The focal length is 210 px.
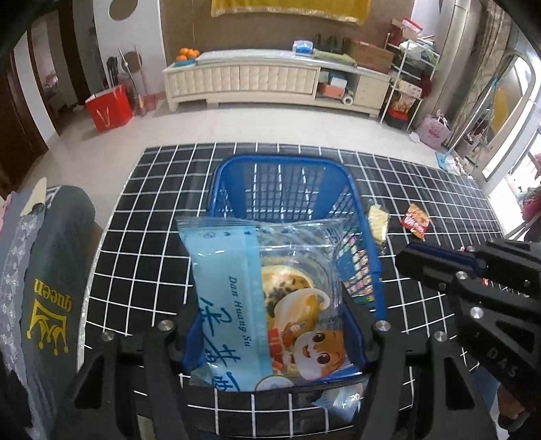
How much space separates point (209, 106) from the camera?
145.5 cm

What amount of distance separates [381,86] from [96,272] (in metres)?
1.944

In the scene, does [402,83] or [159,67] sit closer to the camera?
[402,83]

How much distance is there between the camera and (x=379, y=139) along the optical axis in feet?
4.412

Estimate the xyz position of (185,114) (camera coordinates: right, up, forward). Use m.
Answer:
(-0.659, 0.819, 1.403)

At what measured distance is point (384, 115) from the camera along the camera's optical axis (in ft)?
4.818

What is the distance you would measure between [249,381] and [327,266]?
6.8 centimetres

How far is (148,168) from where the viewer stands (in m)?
0.438

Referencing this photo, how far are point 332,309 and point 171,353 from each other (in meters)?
0.074

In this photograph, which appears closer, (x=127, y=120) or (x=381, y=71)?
(x=381, y=71)

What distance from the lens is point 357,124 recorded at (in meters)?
1.431

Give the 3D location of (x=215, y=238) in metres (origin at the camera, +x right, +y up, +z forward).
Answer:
(-0.025, -0.008, 0.094)

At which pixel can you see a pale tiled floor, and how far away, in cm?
(234,123), 131.5 cm

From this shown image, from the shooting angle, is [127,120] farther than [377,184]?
Yes

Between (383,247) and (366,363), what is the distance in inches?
13.50

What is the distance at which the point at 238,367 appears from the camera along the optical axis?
0.257ft

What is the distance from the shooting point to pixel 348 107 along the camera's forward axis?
1.468m

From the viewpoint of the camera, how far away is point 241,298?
8.7cm

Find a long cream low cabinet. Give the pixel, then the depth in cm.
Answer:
(269, 78), 128.7 cm
